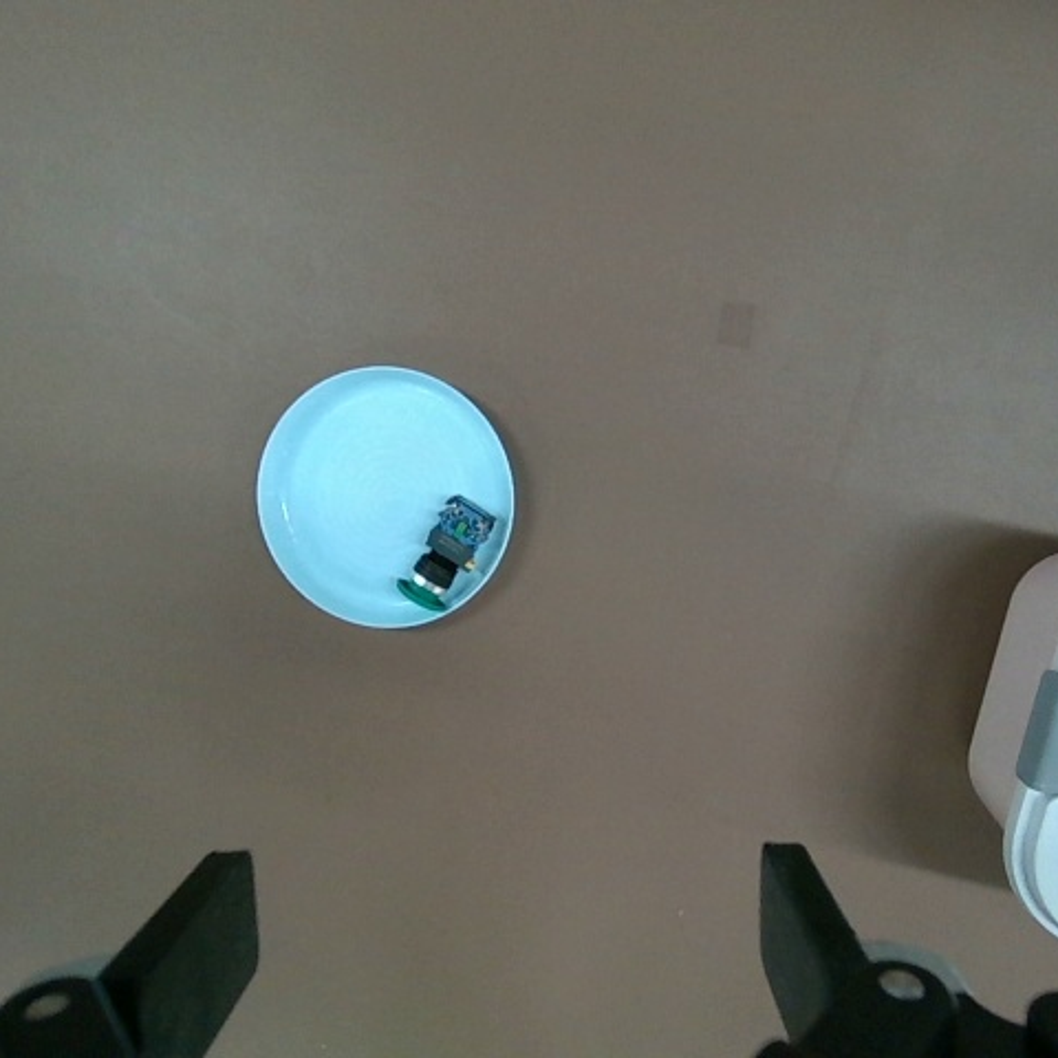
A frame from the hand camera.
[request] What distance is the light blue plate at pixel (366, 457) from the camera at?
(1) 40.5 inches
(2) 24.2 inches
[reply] 2
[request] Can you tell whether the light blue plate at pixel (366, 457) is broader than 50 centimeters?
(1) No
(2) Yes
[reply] 1
